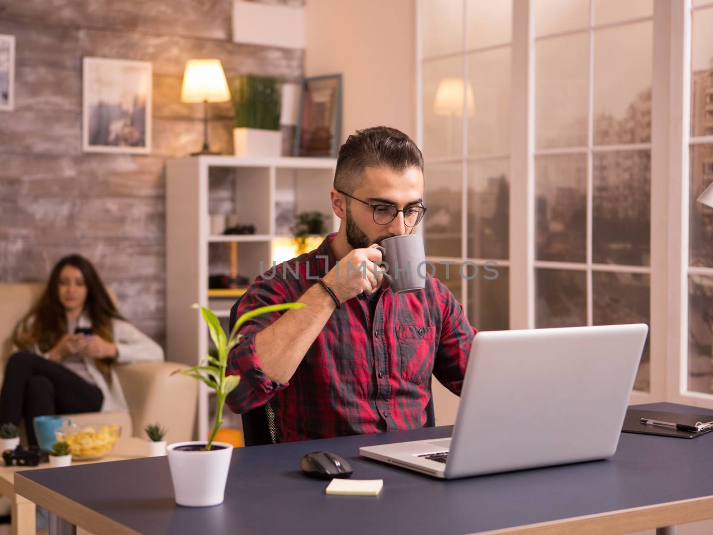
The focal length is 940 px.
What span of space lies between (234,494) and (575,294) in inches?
103

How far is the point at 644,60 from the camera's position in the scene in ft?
11.1

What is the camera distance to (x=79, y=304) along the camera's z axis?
4.24 m

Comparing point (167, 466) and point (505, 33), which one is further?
point (505, 33)

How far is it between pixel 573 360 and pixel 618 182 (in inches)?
87.5

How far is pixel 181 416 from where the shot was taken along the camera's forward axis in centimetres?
408

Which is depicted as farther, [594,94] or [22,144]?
[22,144]

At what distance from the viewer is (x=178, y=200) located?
470 centimetres

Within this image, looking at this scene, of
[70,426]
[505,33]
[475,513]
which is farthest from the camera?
[505,33]

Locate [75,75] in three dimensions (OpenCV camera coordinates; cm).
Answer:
(-136, -93, 457)

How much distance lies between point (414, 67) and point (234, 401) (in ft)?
9.76

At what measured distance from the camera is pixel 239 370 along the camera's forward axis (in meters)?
1.75

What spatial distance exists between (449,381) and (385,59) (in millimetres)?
2831

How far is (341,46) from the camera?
16.3 feet

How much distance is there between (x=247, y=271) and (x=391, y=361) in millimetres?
2994

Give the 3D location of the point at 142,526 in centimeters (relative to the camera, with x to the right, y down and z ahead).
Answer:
(-27, 32, 117)

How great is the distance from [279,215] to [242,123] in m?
0.56

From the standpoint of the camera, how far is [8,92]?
4.41 m

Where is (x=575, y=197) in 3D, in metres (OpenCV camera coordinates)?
(0.87, -0.28, 3.71)

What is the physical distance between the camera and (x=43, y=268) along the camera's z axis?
453 cm

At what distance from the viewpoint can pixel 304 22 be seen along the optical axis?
5223 mm

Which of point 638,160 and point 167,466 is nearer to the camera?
point 167,466

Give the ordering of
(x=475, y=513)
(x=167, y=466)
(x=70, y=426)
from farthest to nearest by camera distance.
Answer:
(x=70, y=426)
(x=167, y=466)
(x=475, y=513)
